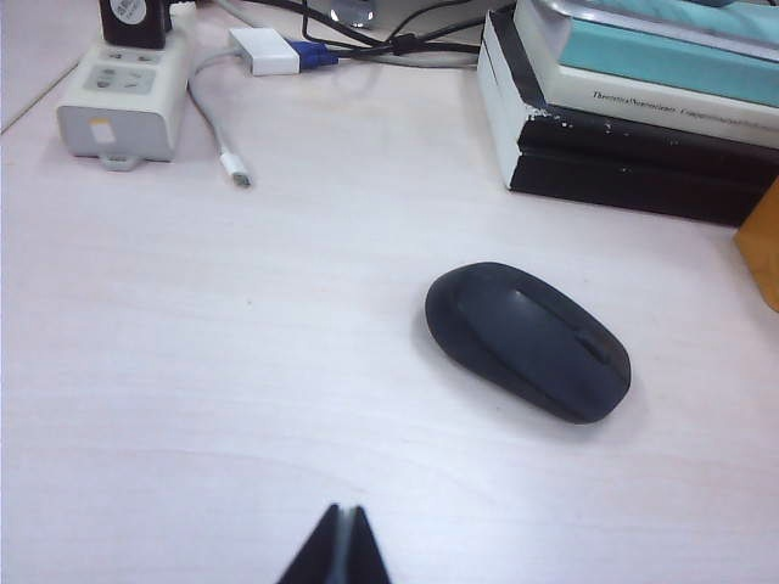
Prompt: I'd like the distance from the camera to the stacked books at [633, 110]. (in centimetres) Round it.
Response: 36 centimetres

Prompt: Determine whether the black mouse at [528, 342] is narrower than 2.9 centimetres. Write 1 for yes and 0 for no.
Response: 0

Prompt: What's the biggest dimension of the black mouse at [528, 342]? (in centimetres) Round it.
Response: 9 centimetres

